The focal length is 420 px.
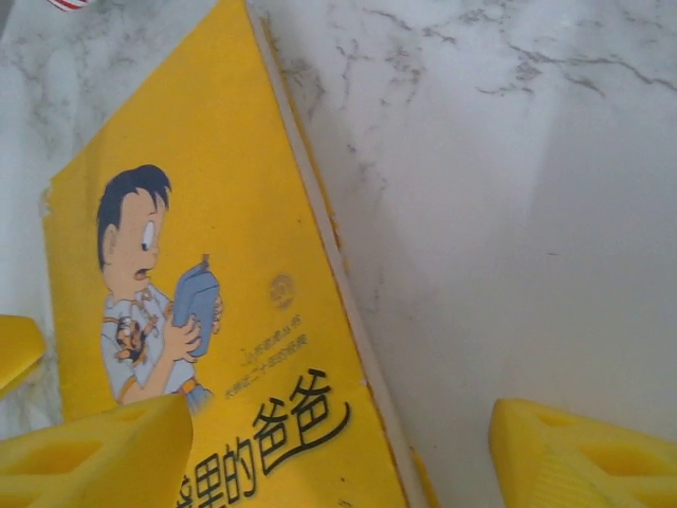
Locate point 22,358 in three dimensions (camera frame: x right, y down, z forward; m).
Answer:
(-0.112, 0.036, 0.146)

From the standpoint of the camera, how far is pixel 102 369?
0.161m

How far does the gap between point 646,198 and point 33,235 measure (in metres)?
0.276

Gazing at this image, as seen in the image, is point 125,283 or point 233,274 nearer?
point 233,274

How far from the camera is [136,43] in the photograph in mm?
195

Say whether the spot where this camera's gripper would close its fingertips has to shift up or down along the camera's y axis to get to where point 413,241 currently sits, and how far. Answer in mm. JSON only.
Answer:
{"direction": "up", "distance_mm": 40}

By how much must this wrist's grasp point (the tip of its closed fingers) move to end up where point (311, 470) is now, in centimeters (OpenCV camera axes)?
(-0.7, 1.6, 0.8)

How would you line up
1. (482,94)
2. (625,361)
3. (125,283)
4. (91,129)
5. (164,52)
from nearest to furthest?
(625,361)
(482,94)
(125,283)
(164,52)
(91,129)

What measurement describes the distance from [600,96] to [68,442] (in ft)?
0.416

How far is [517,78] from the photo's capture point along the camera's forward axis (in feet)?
0.333

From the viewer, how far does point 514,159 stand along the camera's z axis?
10.0 cm

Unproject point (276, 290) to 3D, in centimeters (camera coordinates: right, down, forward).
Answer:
(-1.7, 0.9, 11.5)

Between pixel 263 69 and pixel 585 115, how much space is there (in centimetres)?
8.9

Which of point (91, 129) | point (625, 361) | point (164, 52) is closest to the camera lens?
point (625, 361)

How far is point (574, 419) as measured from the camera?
78 millimetres

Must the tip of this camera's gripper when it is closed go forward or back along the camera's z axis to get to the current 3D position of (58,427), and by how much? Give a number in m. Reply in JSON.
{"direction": "back", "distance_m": 0.019}

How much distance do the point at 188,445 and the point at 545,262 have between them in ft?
0.300

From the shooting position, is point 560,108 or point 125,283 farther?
point 125,283

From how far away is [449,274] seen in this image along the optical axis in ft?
0.346

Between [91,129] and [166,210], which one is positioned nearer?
[166,210]

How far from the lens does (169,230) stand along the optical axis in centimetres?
14.5

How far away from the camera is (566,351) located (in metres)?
0.090

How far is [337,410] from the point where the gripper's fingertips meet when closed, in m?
0.006

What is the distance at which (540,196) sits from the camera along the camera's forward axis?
0.316 ft

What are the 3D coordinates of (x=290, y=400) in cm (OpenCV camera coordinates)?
(-1.2, 3.7, 10.7)

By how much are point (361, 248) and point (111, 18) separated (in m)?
0.194

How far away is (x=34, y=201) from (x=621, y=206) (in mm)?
276
